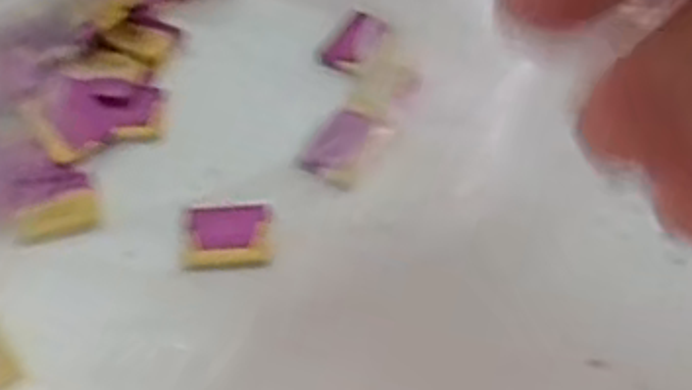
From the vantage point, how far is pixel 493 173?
487 mm

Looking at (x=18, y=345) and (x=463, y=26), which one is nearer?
(x=18, y=345)

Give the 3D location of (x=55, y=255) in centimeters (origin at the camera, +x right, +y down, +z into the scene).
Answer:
(-13.3, 2.8, 50.9)

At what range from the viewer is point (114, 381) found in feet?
1.550

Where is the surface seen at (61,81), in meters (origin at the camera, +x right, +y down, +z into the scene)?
(-0.143, -0.057, 0.557)

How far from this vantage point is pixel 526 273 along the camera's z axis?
0.473 m

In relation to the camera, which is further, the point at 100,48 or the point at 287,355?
the point at 100,48

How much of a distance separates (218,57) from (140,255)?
0.129 m

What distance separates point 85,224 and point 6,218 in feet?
0.119

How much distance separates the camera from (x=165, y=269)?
505 millimetres

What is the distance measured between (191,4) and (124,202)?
0.134m

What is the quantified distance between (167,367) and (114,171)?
0.370 ft

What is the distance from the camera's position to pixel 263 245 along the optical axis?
50.7 cm

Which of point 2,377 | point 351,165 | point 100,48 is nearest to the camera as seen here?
point 2,377

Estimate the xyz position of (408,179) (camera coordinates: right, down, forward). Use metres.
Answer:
(0.029, -0.007, 0.507)

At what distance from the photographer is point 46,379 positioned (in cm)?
47.2

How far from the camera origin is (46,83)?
554mm

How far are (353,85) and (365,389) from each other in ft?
0.577

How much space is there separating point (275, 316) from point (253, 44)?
0.173 m

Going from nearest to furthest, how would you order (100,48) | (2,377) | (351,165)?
(2,377) < (351,165) < (100,48)

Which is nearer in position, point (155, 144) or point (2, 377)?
point (2, 377)

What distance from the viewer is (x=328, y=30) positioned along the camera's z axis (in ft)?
1.963

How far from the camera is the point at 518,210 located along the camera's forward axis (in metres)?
0.482
